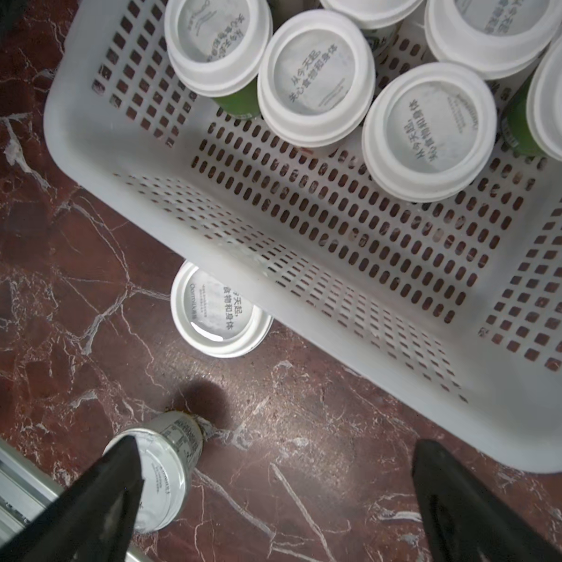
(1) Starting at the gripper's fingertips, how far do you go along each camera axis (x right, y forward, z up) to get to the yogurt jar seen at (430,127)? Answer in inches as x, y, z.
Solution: (3.6, 3.6, 5.2)
